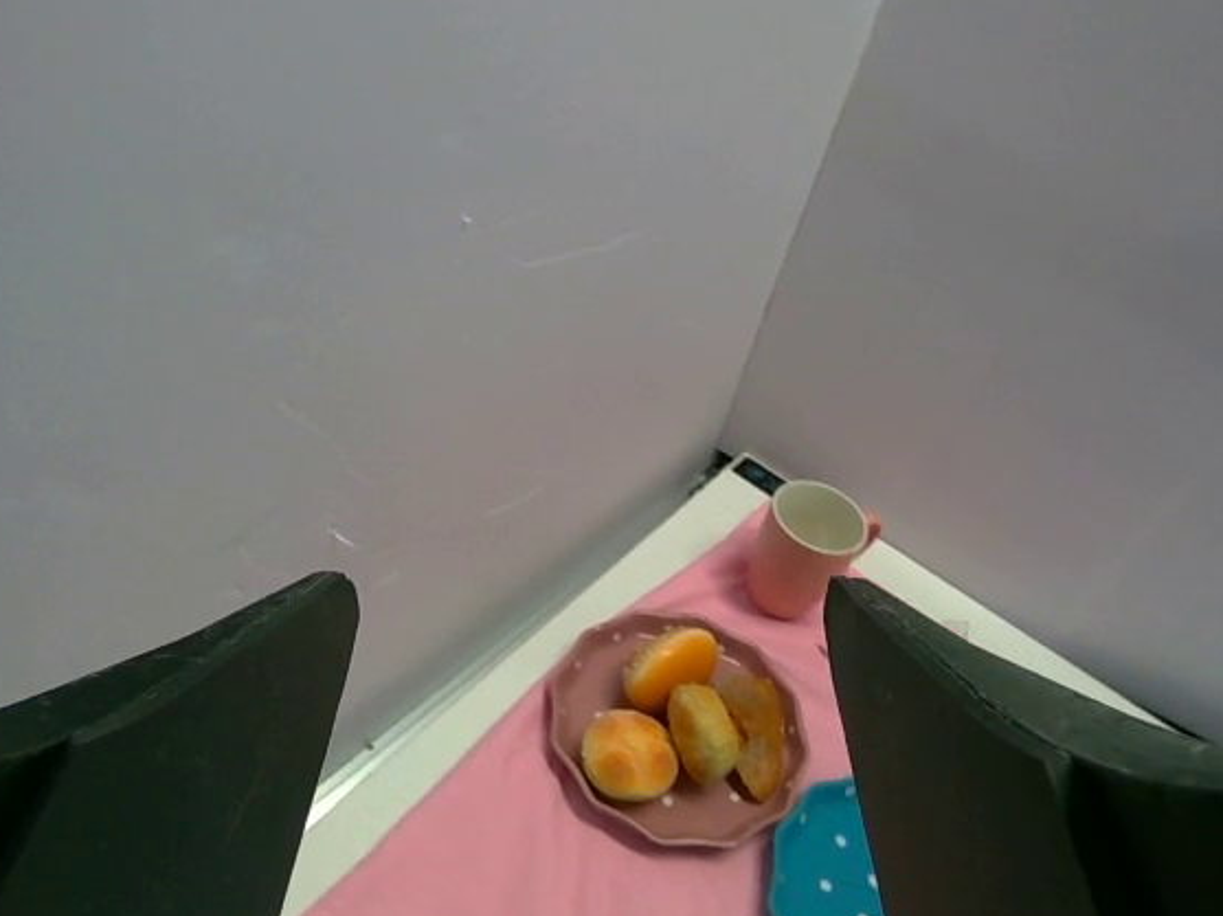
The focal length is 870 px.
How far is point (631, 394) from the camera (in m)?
0.667
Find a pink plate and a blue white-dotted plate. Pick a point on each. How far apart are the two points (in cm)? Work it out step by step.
Pink plate: pixel (714, 816), depth: about 59.7 cm
Blue white-dotted plate: pixel (826, 910), depth: about 56.7 cm
Difference in the image plane: about 8.8 cm
Depth difference = 59.7 - 56.7 = 3.0 cm
Distance = sqrt(difference in the image plane^2 + depth difference^2) = sqrt(8.8^2 + 3.0^2) = 9.3 cm
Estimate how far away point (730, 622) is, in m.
0.732
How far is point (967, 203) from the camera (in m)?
0.671
